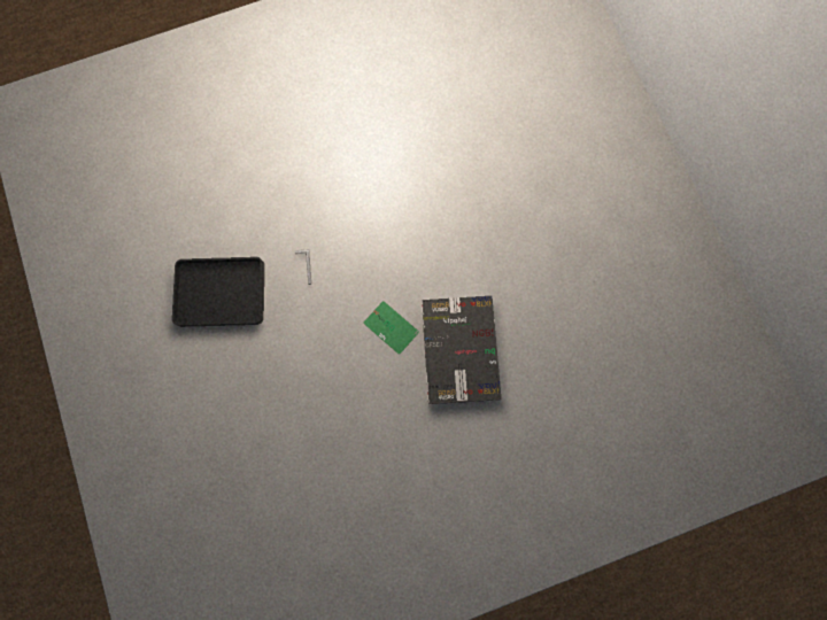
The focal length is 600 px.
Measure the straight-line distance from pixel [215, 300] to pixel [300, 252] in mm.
approx. 172 mm
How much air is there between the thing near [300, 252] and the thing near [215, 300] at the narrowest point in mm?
approx. 58 mm
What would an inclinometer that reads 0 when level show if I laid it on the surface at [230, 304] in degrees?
approx. 0 deg
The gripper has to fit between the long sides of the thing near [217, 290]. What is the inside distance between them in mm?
approx. 112 mm
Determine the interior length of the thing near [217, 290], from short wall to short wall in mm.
approx. 147 mm
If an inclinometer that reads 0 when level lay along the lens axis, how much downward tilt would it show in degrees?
approx. 78 deg
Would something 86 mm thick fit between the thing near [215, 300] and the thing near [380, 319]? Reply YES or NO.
YES
